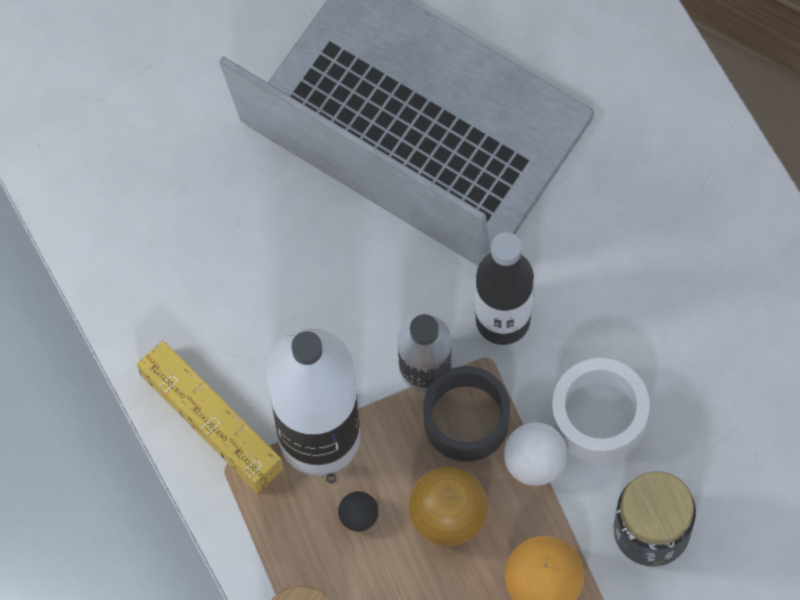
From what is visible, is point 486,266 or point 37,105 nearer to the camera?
point 486,266

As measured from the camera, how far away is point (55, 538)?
12.998 feet

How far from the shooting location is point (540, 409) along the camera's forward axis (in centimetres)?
337.2

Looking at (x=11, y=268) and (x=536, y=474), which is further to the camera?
(x=11, y=268)

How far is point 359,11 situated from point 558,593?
0.712 meters

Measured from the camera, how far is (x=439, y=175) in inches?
135.75

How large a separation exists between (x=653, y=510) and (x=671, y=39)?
57.8cm

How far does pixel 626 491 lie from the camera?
3240 mm

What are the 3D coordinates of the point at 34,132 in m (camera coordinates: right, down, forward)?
(-0.404, -0.185, 3.485)

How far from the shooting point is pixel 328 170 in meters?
3.437

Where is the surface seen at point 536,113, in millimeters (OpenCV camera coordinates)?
(150, -205, 3470)

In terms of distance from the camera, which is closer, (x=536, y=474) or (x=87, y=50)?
(x=536, y=474)

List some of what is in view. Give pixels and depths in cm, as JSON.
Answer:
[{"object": "bottle", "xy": [504, 292], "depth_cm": 325.1}, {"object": "ball", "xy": [535, 454], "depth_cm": 328.7}]

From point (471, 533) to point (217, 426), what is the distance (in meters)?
0.292

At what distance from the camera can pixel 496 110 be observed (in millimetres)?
3472

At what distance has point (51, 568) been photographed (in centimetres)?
394.9

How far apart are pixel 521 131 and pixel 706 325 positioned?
0.974ft

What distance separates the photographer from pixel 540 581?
127.35 inches
